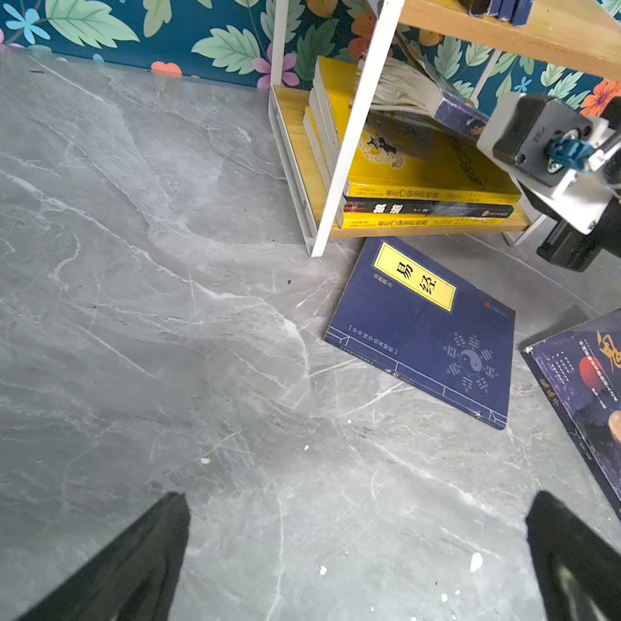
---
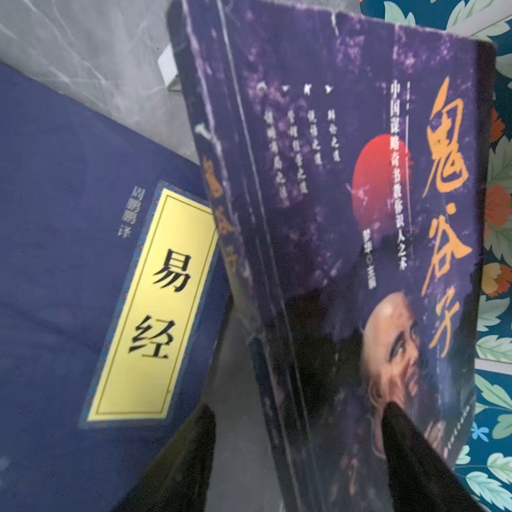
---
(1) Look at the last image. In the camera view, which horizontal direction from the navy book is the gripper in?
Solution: Left.
